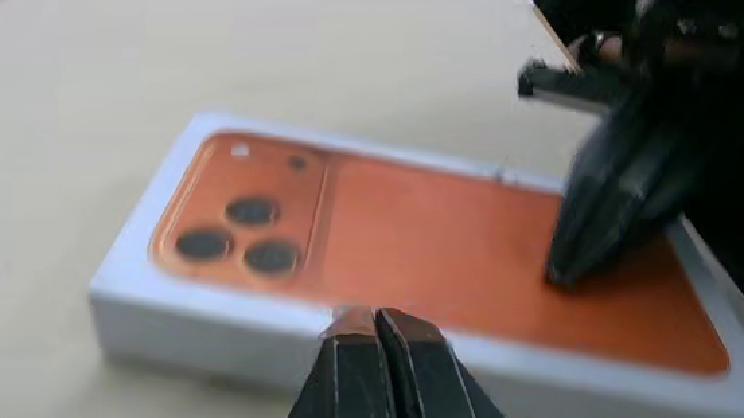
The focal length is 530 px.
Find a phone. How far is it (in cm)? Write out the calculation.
Position in the image: (268, 215)
Edge pixels: (173, 197), (696, 297)
Size in pixels = √((696 − 173)² + (297 − 197)²) = 532 px
True size ≈ 15.2 cm
Distance from the camera = focal length × true size / size in pixels = 530 × 15.2 / 532 = 15.1 cm
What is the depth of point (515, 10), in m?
0.424
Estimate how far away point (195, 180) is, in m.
0.159
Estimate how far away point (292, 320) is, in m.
0.127
